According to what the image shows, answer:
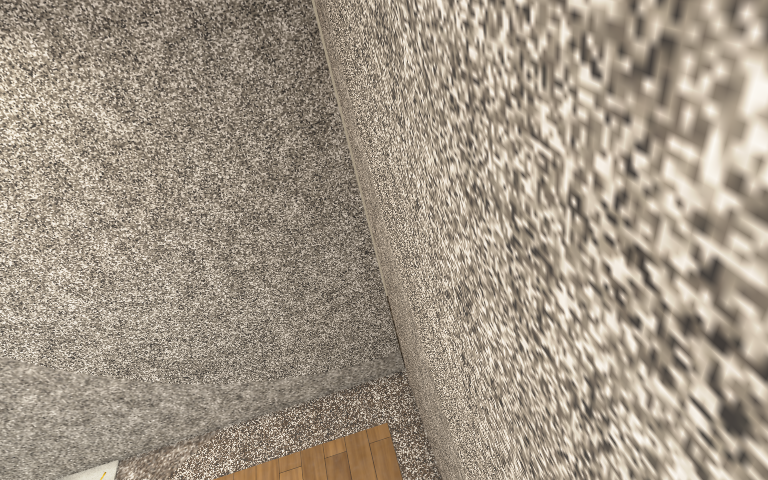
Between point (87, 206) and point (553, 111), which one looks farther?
point (87, 206)

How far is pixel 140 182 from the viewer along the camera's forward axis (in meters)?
1.505

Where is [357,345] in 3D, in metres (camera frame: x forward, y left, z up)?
(2.140, 0.121, -0.482)

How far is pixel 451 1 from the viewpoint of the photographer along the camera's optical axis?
0.278 meters

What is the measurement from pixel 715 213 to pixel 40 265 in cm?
191.9

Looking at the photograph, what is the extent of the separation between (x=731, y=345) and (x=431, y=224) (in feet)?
1.340

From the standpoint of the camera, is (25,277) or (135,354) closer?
(25,277)

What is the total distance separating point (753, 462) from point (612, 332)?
0.069 metres

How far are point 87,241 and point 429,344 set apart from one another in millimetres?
1282

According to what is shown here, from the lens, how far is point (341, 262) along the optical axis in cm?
186.2

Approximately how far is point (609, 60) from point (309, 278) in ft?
5.799

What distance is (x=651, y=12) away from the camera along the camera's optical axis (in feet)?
0.431

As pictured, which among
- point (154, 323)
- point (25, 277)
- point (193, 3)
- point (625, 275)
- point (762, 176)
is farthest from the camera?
point (154, 323)

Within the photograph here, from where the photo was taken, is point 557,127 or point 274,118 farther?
point 274,118

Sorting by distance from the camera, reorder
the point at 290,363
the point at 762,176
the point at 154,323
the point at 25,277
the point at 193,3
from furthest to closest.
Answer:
the point at 290,363 → the point at 154,323 → the point at 25,277 → the point at 193,3 → the point at 762,176

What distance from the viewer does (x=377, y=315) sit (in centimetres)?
206.6

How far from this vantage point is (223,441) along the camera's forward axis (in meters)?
2.178

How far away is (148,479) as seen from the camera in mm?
2094

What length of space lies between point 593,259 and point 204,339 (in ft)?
6.380

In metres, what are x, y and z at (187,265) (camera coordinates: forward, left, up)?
(1.711, 0.717, -0.093)

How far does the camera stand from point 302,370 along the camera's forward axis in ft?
7.045

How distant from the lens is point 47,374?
183.4 centimetres

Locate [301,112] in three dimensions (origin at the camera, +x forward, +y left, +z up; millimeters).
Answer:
(1500, 264, 408)
